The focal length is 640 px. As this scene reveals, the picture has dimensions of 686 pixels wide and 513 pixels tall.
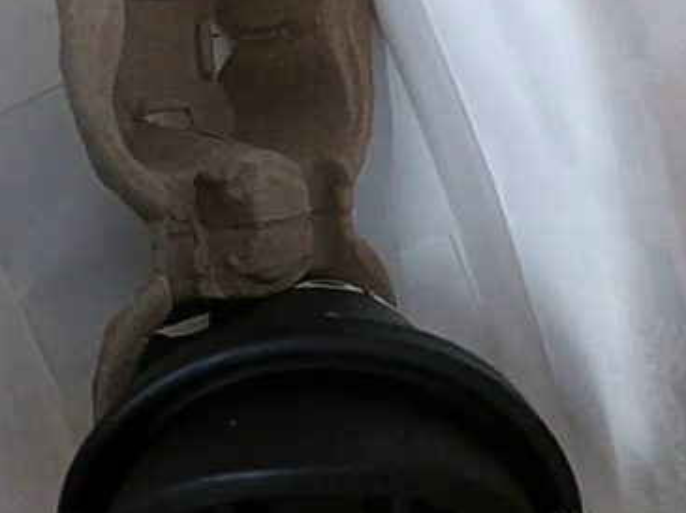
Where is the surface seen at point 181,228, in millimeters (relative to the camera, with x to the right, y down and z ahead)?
(-37, -6, 144)

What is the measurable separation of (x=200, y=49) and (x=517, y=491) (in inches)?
6.18

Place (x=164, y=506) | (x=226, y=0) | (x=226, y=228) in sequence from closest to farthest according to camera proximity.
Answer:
(x=164, y=506) → (x=226, y=228) → (x=226, y=0)

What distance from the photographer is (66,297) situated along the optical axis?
0.206 meters

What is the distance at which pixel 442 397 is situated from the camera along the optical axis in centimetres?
9.2

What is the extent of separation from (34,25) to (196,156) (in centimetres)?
9.8

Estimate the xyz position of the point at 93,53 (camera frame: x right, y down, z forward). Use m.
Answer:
(-0.048, -0.039, 0.112)

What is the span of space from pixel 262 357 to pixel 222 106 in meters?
0.122

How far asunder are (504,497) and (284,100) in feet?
0.458

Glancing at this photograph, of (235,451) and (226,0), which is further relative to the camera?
(226,0)

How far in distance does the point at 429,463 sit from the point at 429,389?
0.053ft

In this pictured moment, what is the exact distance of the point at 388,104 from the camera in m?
0.205

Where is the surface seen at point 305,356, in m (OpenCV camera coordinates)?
(-0.005, 0.014, 0.091)

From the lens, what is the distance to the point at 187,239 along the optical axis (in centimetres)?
14.5

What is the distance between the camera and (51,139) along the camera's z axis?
197 millimetres

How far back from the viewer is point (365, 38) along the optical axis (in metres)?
0.183

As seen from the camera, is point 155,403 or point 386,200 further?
point 386,200

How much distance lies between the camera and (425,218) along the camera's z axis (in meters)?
0.214

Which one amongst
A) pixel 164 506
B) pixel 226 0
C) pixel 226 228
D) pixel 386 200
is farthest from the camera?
pixel 386 200

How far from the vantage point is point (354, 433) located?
0.264 feet

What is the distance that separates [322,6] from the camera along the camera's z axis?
0.176m
